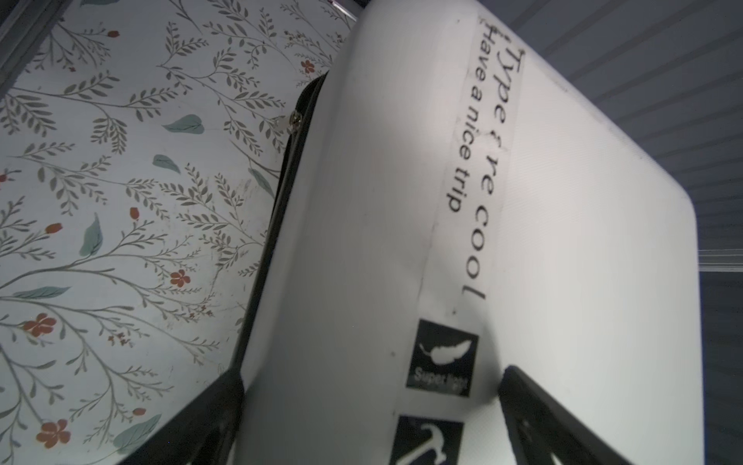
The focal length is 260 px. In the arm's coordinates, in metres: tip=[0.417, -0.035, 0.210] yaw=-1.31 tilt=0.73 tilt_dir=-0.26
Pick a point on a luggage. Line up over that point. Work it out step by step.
Luggage: at (523, 241)
Where the gripper would land: (369, 383)
Offset right in the image ≈ 0.057 m
Offset up in the image ≈ 0.048 m
Image right, in the arm's axes = (cos(yaw), sin(yaw)) = (cos(-1.31), sin(-1.31)) = (0.258, -0.966)
Image up, in the arm's axes = (-sin(yaw), cos(yaw)) = (0.966, 0.258)
Move = offset right × image right + offset up × image up = 0.057 × (0.258, -0.966) + 0.048 × (0.966, 0.258) = (0.061, -0.043) m
Target = tip + move = (0.417, -0.035) + (0.061, -0.043) = (0.478, -0.078) m
Length of the move = √(0.061² + (-0.043)²) = 0.075 m
Lined up before moving (within 0.02 m)? 0.075 ≥ 0.02, so no
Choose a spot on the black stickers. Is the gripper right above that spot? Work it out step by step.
Black stickers: at (442, 359)
Where the gripper would land: (369, 383)
Offset right in the image ≈ 0.019 m
Offset up in the image ≈ 0.009 m
Image right, in the arm's axes = (cos(yaw), sin(yaw)) = (cos(-1.31), sin(-1.31)) = (0.258, -0.966)
Image up, in the arm's axes = (-sin(yaw), cos(yaw)) = (0.966, 0.258)
Move = offset right × image right + offset up × image up = 0.019 × (0.258, -0.966) + 0.009 × (0.966, 0.258) = (0.014, -0.016) m
Target = tip + move = (0.417, -0.035) + (0.014, -0.016) = (0.431, -0.051) m
Length of the move = √(0.014² + (-0.016)²) = 0.021 m
Lined up (within 0.02 m)? 0.021 ≥ 0.02, so no
